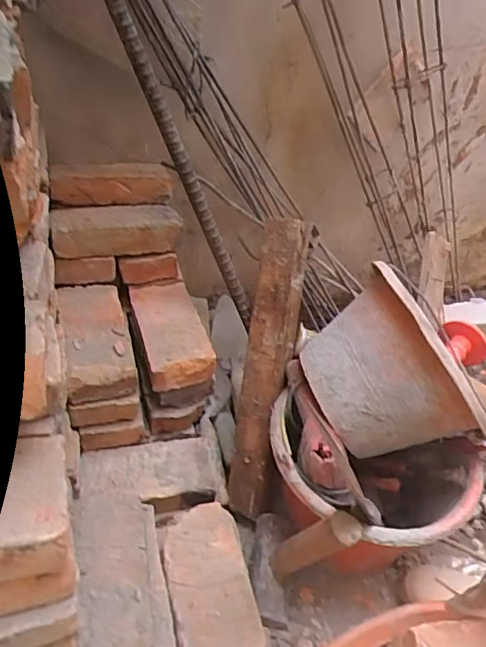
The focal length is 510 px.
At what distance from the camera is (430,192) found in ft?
3.668

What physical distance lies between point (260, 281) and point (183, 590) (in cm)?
41.1

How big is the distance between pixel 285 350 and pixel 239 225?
0.370 metres

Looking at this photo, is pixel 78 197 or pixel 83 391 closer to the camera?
pixel 83 391

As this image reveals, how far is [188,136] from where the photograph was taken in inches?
31.70

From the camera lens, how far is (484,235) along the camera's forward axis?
1285mm

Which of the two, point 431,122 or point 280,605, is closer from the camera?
point 280,605

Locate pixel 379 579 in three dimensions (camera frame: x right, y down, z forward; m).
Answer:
(0.200, 0.377, 0.742)

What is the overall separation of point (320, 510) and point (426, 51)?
80.4 cm

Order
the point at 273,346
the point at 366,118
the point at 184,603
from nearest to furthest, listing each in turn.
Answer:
1. the point at 184,603
2. the point at 273,346
3. the point at 366,118

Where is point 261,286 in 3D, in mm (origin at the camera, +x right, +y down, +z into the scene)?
(28, -54, 735)

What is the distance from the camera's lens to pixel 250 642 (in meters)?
0.534

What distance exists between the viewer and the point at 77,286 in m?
0.773

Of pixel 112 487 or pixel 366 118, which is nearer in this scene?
pixel 112 487

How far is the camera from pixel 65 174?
79.1cm

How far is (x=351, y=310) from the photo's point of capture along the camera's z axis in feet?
2.191

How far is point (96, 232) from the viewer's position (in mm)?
739

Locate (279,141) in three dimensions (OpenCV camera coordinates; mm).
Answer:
(69, -348, 962)

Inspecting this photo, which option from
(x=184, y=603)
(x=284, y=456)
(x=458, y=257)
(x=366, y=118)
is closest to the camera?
(x=184, y=603)

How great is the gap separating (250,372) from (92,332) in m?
0.234

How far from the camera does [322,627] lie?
0.681m

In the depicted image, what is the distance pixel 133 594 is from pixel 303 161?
80.9 cm

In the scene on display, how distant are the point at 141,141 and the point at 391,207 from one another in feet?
1.876
